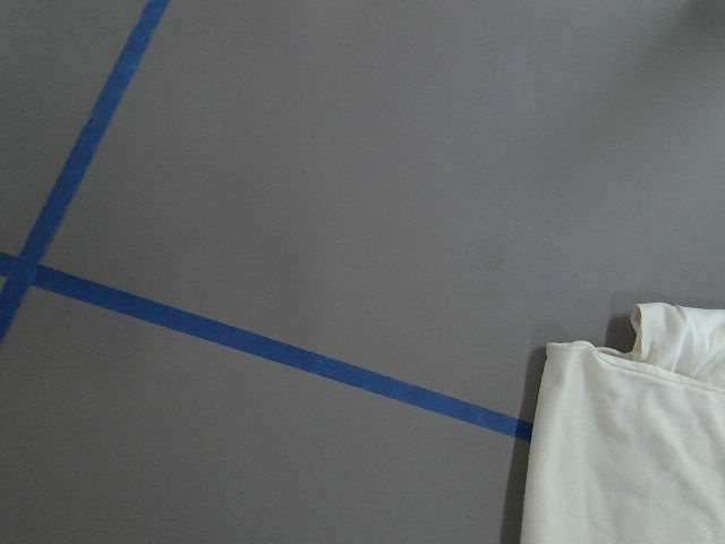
**the camera and the point at column 387, row 66 more than 0.15 meters apart?**
yes

**what depth is the point at column 293, row 451 at**
It's 0.250 meters away.

**which is deeper the point at column 503, row 47 or the point at column 202, row 341**
The point at column 503, row 47 sits farther back.

**the point at column 3, row 312 or the point at column 656, row 432 nearer to camera**
The point at column 3, row 312, by the look of it.

**How much distance separates the camera from the point at column 313, row 439?**
0.253 meters or so.

